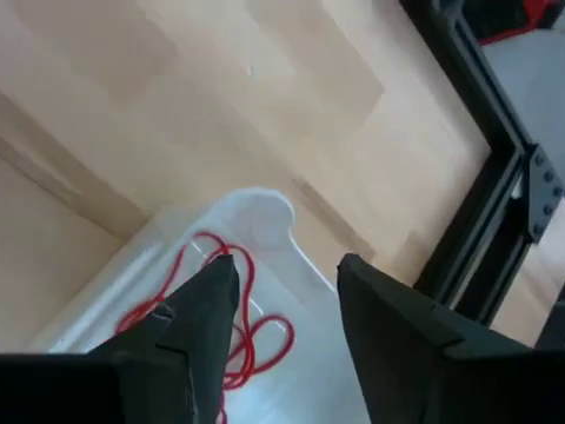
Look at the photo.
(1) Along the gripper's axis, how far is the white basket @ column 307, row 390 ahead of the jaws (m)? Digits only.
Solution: 0.090
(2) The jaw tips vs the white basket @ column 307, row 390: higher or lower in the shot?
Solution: higher
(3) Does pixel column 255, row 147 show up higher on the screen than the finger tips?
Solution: yes
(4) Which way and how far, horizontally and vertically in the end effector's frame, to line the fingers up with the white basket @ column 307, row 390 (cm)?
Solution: 2.2 to the right and 13.6 down
